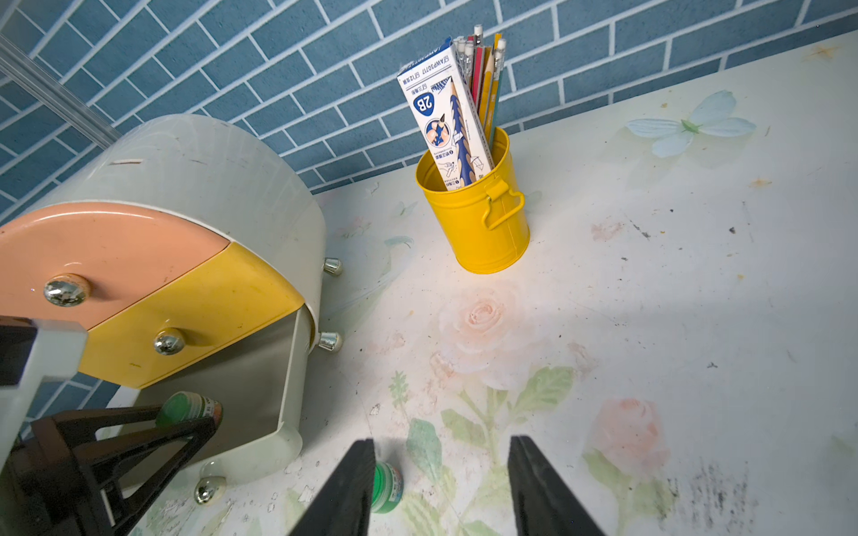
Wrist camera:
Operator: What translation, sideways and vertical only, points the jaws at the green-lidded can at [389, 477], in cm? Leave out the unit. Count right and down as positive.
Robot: [-3.7, 15.6]
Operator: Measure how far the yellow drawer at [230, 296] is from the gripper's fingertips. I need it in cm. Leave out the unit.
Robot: 25.3
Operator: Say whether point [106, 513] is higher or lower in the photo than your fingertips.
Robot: Lower.
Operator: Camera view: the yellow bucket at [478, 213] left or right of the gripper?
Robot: right
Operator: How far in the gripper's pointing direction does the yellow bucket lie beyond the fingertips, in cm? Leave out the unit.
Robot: 21.8
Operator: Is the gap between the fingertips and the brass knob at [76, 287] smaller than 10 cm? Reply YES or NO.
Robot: NO.
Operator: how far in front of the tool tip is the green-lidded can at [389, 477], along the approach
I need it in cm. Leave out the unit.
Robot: 8.8
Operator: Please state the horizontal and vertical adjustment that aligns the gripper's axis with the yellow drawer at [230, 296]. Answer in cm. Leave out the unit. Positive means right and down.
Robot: [-18.3, 4.6]
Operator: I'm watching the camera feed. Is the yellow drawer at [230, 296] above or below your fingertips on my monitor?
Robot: Above.
